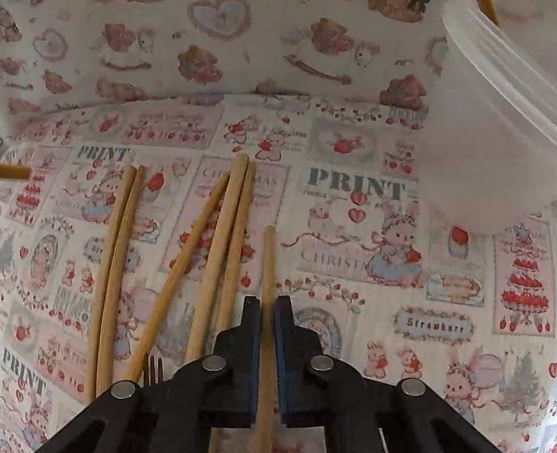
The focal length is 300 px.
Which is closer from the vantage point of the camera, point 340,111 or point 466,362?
point 466,362

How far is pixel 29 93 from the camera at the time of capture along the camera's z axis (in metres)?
0.179

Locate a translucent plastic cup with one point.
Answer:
(522, 121)

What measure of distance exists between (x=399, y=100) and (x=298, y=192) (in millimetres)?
92

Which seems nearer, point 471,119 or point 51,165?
point 471,119

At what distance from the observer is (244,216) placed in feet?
0.490

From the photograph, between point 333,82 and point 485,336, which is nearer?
point 485,336

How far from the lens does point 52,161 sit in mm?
188

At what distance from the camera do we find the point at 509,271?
0.125 metres

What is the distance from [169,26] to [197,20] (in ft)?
0.064

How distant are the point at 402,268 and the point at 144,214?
5.57 inches

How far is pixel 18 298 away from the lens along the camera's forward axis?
141 mm

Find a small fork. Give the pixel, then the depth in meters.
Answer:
(154, 368), 0.121 meters

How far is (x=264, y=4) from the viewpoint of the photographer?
0.120 m

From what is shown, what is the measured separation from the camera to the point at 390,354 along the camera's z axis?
11.8 cm

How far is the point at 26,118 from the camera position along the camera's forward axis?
0.210m

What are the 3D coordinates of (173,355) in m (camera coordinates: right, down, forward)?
(-0.049, 0.061, 0.125)

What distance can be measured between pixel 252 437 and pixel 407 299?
0.095 metres

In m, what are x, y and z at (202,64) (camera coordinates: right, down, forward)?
(-0.047, -0.103, 0.163)
